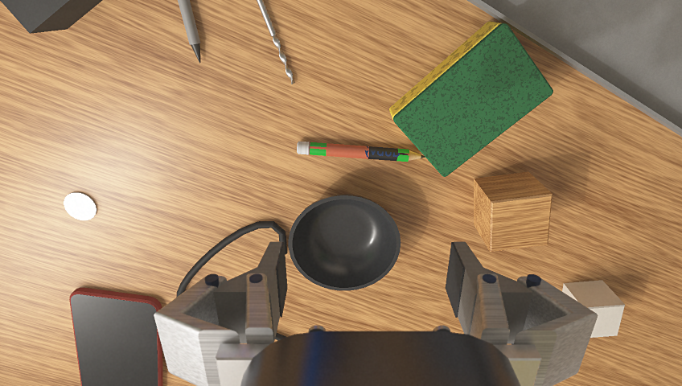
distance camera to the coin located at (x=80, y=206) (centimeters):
32
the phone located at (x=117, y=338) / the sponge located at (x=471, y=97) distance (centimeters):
36
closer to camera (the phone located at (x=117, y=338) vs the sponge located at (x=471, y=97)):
sponge
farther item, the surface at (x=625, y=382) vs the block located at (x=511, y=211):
surface at (x=625, y=382)
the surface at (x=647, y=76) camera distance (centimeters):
28
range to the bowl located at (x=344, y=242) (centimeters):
33
